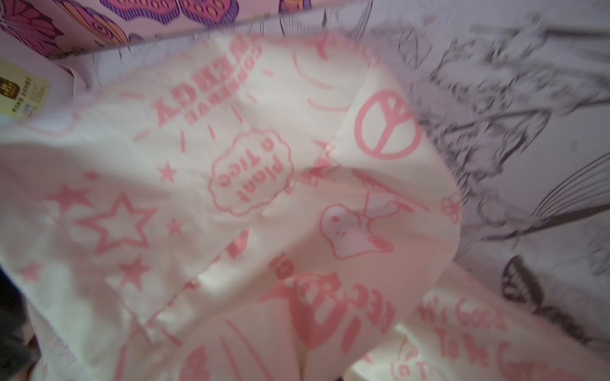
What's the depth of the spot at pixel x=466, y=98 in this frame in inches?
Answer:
7.5 in
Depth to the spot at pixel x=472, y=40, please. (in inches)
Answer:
8.0 in
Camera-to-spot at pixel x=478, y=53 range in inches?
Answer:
7.8 in
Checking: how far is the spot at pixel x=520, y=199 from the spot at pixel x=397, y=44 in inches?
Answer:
6.8 in
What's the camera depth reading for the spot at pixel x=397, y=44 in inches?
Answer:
8.8 in
